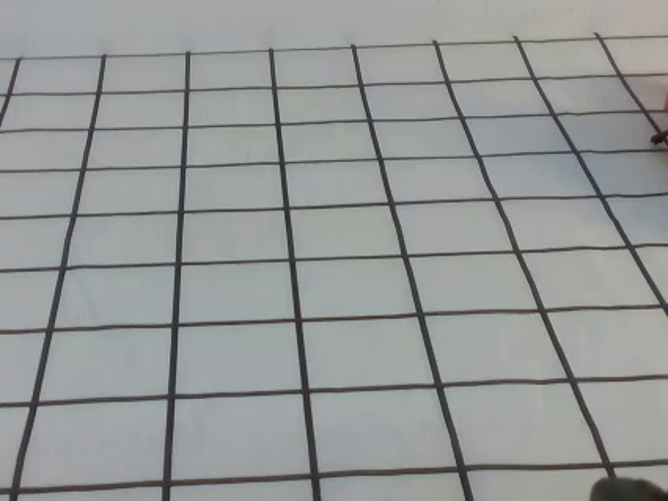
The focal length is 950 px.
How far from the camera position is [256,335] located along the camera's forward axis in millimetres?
417

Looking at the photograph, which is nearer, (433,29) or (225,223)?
(225,223)

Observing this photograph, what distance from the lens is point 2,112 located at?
0.570m

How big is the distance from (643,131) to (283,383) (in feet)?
0.980

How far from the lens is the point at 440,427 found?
377 mm

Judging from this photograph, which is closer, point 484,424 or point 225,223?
point 484,424

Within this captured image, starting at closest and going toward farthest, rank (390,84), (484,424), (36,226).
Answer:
(484,424), (36,226), (390,84)

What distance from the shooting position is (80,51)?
2.064 feet

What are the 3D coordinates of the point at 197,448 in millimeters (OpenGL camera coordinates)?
(-53, -76, -363)

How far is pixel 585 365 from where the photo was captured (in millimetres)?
411

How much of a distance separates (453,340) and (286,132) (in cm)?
19.6

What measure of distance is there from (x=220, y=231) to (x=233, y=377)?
0.107 meters

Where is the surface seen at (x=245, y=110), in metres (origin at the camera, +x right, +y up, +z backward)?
(-0.053, 0.085, -0.582)

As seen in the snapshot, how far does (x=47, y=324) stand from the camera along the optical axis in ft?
1.371

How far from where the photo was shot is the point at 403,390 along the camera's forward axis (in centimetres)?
39.4

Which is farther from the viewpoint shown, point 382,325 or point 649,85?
point 649,85

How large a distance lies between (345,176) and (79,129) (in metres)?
0.160

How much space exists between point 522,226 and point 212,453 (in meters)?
0.213

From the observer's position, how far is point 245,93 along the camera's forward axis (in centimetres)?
60.1

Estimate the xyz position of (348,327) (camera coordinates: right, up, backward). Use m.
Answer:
(0.006, -0.034, -0.424)

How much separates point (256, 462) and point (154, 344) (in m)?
0.081

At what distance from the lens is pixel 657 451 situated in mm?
373

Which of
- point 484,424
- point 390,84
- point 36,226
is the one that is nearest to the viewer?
point 484,424
